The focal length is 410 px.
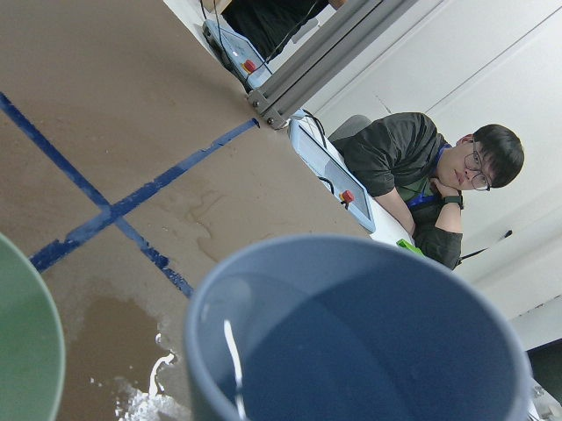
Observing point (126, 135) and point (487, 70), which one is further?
point (487, 70)

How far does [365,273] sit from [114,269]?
0.503 ft

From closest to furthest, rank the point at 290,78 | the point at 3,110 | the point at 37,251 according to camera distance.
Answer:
the point at 37,251 < the point at 3,110 < the point at 290,78

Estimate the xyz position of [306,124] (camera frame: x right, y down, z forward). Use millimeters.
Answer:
(71, -243, 1170)

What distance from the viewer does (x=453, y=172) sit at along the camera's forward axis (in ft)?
4.34

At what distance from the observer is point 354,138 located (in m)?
1.32

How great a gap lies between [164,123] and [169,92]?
0.06 meters

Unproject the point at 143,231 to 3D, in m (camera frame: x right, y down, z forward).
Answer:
(-0.096, 0.016, 0.281)

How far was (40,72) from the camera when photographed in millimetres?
301

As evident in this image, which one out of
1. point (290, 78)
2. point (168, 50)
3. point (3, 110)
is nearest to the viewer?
point (3, 110)

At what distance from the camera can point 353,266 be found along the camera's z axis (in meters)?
0.17

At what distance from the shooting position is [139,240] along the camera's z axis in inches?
10.76

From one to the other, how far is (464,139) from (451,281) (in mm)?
1343

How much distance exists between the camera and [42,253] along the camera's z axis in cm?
21.5

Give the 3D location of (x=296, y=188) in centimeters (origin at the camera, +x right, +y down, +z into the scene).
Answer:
(1.9, -2.8, 55.0)

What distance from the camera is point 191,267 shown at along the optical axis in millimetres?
297

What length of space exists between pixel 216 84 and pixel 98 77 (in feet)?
0.73

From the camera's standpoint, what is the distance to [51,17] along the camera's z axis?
35.5 cm

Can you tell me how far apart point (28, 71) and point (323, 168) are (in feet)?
2.39

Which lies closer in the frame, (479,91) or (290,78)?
(290,78)

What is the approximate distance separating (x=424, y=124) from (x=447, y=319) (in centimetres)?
128.3

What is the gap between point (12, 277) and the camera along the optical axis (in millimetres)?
156

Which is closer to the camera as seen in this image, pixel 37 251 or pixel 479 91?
pixel 37 251
